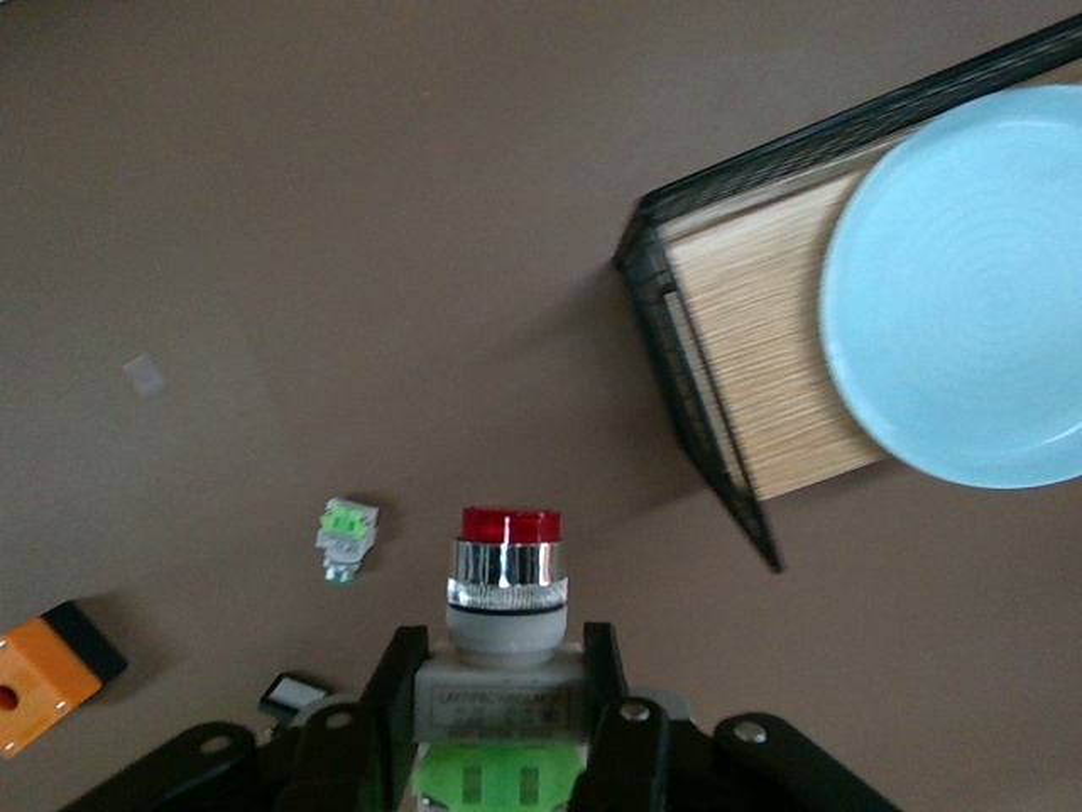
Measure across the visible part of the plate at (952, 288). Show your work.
Real size ≈ 16.9 cm
Edge pixels: (950, 112), (950, 479)
Size in pixels = 479 − 112 = 367 px
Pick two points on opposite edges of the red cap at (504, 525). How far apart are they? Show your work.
Real size ≈ 2.3 cm
Edge pixels: (462, 523), (560, 528)
Size in pixels = √((560 − 462)² + (528 − 523)²) = 98 px
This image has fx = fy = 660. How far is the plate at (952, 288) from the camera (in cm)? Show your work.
Depth = focal length × real size ÷ size in pixels = 660 × 16.9 ÷ 367 = 30.4 cm
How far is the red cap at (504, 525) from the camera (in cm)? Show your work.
Depth = focal length × real size ÷ size in pixels = 660 × 2.3 ÷ 98 = 15.5 cm
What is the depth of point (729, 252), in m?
0.320
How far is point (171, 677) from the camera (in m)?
0.560
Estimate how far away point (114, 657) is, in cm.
55.3
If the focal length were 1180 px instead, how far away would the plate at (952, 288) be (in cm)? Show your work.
Depth = focal length × real size ÷ size in pixels = 1180 × 16.9 ÷ 367 = 54.3 cm
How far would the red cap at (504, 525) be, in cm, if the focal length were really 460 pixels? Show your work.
Depth = focal length × real size ÷ size in pixels = 460 × 2.3 ÷ 98 = 10.8 cm
